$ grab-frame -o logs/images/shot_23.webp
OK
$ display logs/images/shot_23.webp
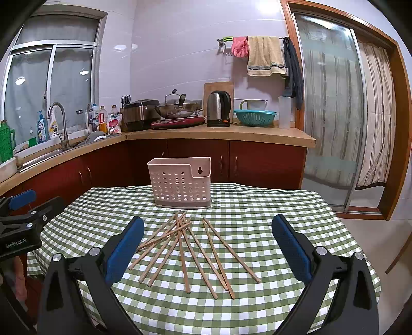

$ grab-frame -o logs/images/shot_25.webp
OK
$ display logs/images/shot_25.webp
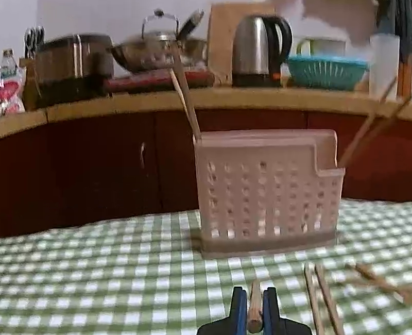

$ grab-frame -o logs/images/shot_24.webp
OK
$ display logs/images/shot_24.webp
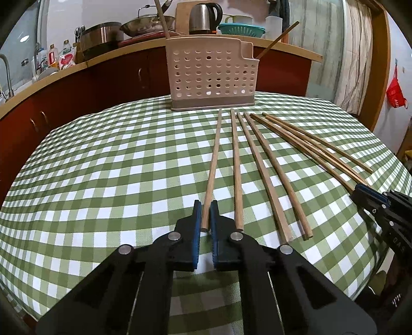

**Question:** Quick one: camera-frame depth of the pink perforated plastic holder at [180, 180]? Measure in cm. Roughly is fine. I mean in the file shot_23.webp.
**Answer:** 44 cm

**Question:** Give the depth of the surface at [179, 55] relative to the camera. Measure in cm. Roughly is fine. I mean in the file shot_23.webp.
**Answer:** 116 cm

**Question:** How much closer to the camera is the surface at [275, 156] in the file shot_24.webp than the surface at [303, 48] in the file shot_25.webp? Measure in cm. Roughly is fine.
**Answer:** 79 cm

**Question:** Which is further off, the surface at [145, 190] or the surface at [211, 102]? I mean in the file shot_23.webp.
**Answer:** The surface at [211, 102]

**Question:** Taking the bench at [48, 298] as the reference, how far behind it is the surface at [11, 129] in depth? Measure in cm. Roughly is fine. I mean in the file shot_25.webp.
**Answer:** 39 cm

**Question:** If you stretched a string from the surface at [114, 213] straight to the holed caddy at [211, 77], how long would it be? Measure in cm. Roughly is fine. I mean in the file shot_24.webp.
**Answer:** 27 cm

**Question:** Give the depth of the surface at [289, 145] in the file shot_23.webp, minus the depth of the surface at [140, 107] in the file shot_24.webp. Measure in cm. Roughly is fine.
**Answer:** 31 cm

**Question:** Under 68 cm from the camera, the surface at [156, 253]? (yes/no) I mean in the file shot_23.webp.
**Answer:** Yes

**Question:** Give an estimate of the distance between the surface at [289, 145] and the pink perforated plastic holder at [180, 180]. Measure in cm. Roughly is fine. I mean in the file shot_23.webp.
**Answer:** 50 cm

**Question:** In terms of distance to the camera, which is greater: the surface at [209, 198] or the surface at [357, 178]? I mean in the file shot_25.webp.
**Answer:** The surface at [357, 178]

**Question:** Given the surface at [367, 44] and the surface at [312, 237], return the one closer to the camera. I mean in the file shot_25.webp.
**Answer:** The surface at [312, 237]

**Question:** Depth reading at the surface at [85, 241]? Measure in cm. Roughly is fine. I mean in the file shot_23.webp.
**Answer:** 31 cm

